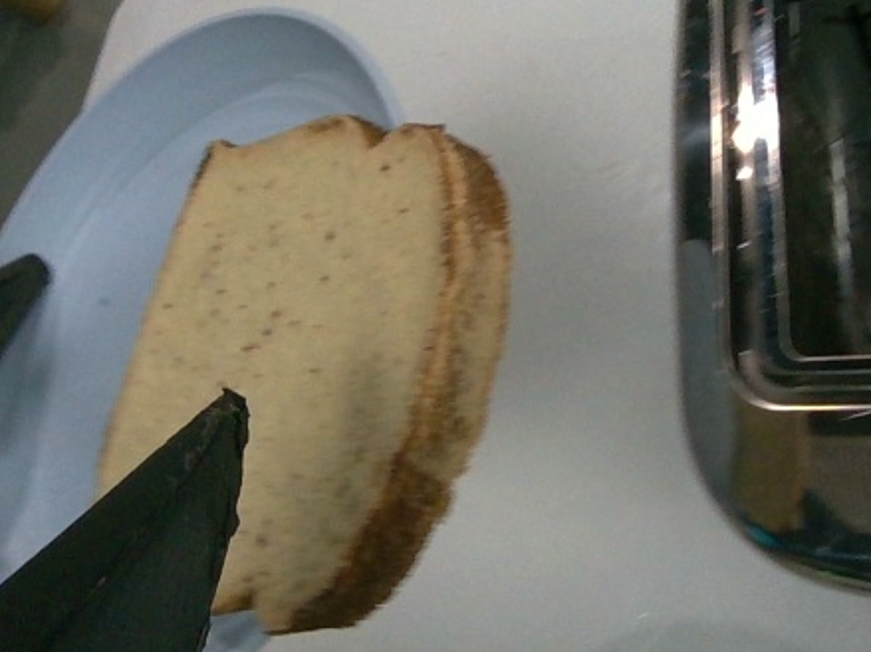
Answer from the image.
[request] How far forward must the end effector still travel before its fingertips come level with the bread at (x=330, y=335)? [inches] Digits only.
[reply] 2.1
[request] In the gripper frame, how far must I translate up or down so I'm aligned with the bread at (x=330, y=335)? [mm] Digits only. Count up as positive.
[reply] -30
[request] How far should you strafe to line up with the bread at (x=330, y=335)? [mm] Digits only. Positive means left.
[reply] +37
